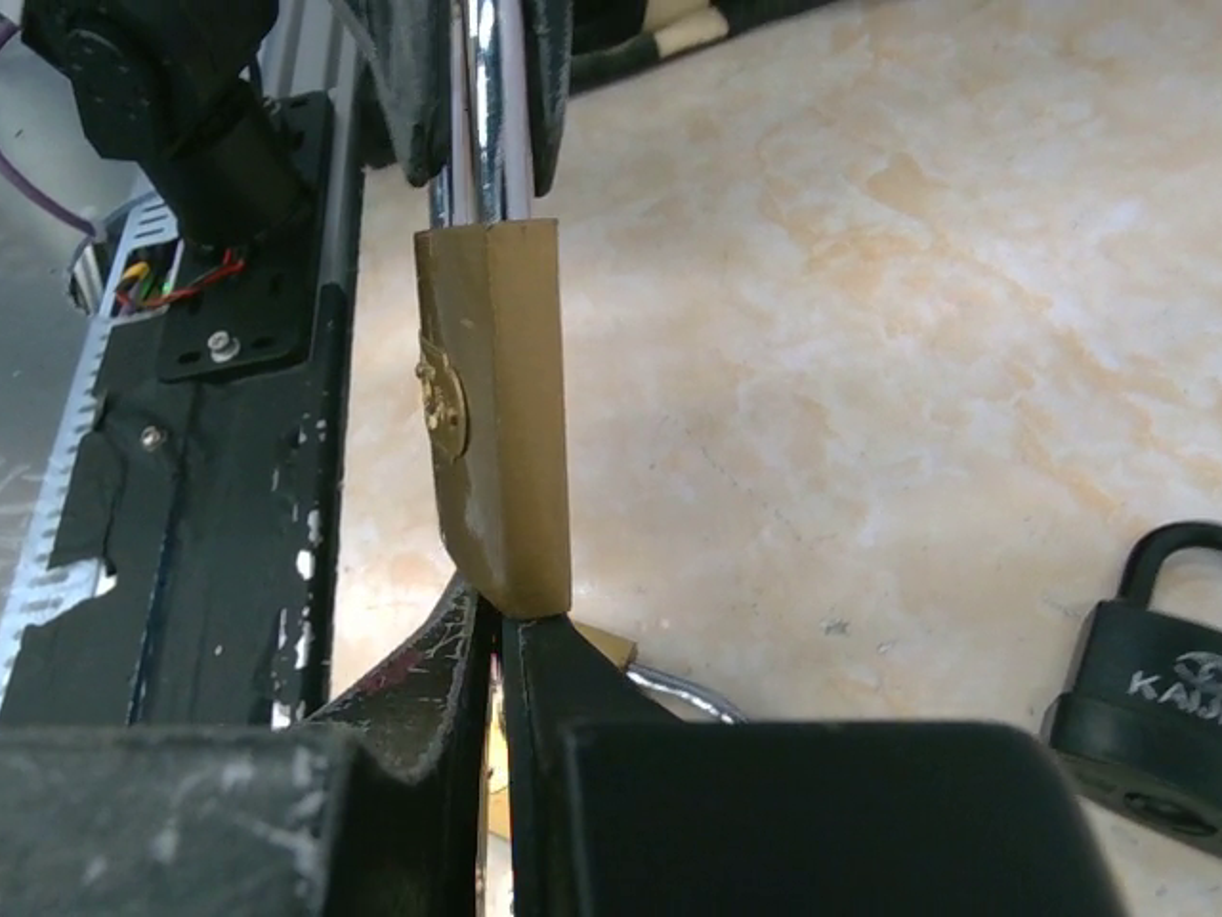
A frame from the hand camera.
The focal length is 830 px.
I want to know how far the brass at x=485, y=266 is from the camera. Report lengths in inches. 4 inches
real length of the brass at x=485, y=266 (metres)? 0.05 metres
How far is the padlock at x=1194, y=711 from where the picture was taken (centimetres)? 20 centimetres
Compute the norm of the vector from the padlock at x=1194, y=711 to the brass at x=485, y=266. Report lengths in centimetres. 21 centimetres
